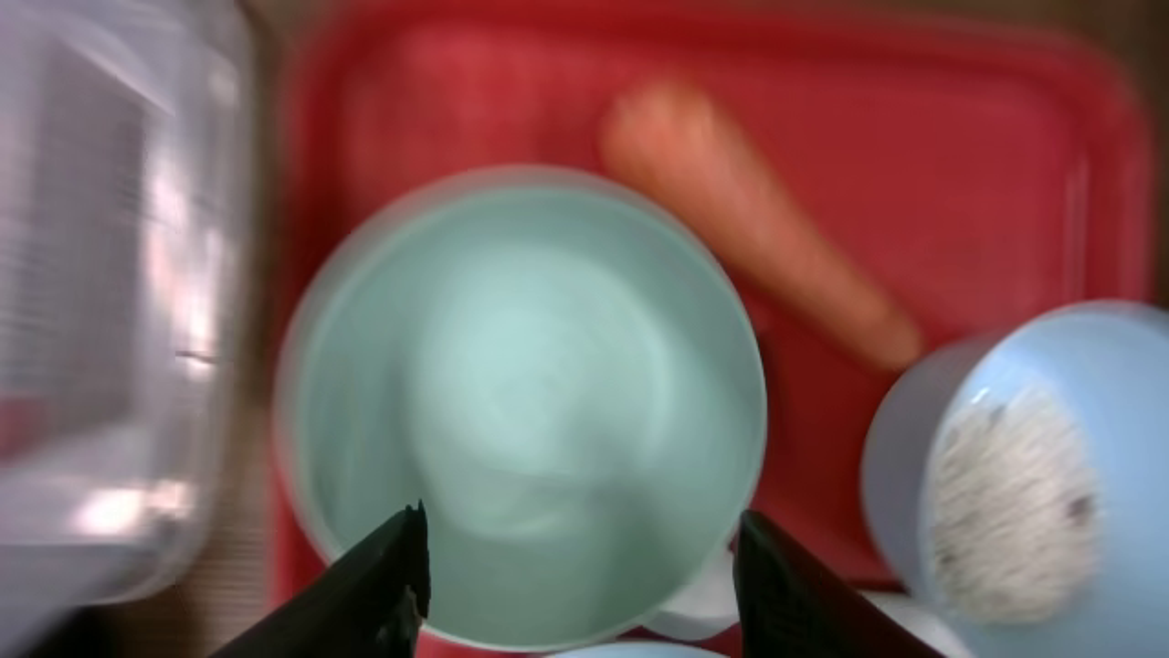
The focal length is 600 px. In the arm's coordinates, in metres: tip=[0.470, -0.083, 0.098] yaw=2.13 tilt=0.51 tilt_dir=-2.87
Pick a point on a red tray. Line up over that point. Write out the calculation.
Red tray: at (952, 136)
Going straight down, the gripper lands at: (535, 443)
Error right in the picture ≈ 0.155 m
Error up in the picture ≈ 0.112 m
Picture right, in the arm's axes = (cos(yaw), sin(yaw)) = (cos(2.13), sin(2.13)) = (-0.531, 0.848)
Picture up, in the arm's axes = (-sin(yaw), cos(yaw)) = (-0.848, -0.531)
Move = error right × picture right + error up × picture up = 0.155 × (-0.531, 0.848) + 0.112 × (-0.848, -0.531) = (-0.177, 0.072) m
Goal = tip + move = (0.470, -0.083) + (-0.177, 0.072) = (0.293, -0.011) m
Distance to move = √((-0.177)² + 0.072²) = 0.191 m
Lined up already (within 0.02 m)? 0.191 ≥ 0.02, so no
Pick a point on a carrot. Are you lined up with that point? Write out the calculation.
Carrot: at (680, 154)
Going straight down, the gripper lands at: (535, 443)
Error right in the picture ≈ 0.037 m
Error up in the picture ≈ 0.086 m
Picture right, in the arm's axes = (cos(yaw), sin(yaw)) = (cos(2.13), sin(2.13)) = (-0.531, 0.848)
Picture up, in the arm's axes = (-sin(yaw), cos(yaw)) = (-0.848, -0.531)
Move = error right × picture right + error up × picture up = 0.037 × (-0.531, 0.848) + 0.086 × (-0.848, -0.531) = (-0.093, -0.014) m
Goal = tip + move = (0.470, -0.083) + (-0.093, -0.014) = (0.377, -0.097) m
Distance to move = √((-0.093)² + (-0.014)²) = 0.094 m
Lined up (within 0.02 m)? 0.094 ≥ 0.02, so no
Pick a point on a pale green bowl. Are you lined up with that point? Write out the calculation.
Pale green bowl: at (521, 377)
Going straight down, the gripper lands at: (535, 443)
Error right in the picture ≈ -0.005 m
Error up in the picture ≈ 0.022 m
Picture right, in the arm's axes = (cos(yaw), sin(yaw)) = (cos(2.13), sin(2.13)) = (-0.531, 0.848)
Picture up, in the arm's axes = (-sin(yaw), cos(yaw)) = (-0.848, -0.531)
Move = error right × picture right + error up × picture up = -0.005 × (-0.531, 0.848) + 0.022 × (-0.848, -0.531) = (-0.016, -0.016) m
Goal = tip + move = (0.470, -0.083) + (-0.016, -0.016) = (0.454, -0.099) m
Distance to move = √((-0.016)² + (-0.016)²) = 0.023 m
Lined up (within 0.02 m)? 0.023 ≥ 0.02, so no
